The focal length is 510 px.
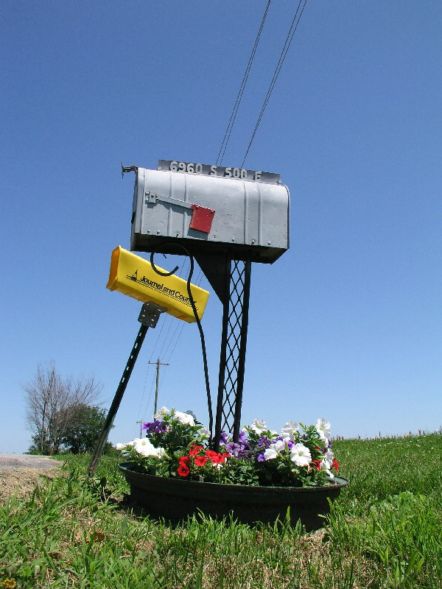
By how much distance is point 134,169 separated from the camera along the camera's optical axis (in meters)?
4.31

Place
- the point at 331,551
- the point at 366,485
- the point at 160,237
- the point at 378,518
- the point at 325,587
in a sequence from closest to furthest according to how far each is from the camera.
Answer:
1. the point at 325,587
2. the point at 331,551
3. the point at 378,518
4. the point at 160,237
5. the point at 366,485

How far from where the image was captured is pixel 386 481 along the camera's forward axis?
5.68 meters

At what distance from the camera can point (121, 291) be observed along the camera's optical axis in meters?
5.20

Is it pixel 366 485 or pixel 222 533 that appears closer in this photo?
pixel 222 533

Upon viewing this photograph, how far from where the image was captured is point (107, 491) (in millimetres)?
4148

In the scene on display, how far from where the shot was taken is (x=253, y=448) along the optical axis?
3947 mm

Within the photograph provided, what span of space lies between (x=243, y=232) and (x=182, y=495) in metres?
2.13

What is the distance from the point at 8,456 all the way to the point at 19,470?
5.18 m

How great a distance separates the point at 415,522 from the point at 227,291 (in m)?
2.23

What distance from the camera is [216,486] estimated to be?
10.8ft

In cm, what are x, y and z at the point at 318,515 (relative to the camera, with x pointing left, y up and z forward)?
(-67, -153, 351)

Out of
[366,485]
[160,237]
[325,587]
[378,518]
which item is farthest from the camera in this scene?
[366,485]

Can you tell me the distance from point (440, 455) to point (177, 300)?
6.53 meters

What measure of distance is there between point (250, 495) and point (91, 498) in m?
1.16

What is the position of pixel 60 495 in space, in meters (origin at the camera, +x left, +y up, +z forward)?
(1.11, -1.38, 3.50)

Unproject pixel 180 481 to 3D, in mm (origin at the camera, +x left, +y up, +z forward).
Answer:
(265, -1236, 3359)

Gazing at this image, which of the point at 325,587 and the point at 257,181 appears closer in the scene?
the point at 325,587

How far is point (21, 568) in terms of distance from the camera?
233 cm

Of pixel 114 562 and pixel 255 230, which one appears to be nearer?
pixel 114 562

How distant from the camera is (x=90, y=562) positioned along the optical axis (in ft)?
8.05

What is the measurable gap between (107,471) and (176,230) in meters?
3.42

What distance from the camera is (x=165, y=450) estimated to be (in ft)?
12.8
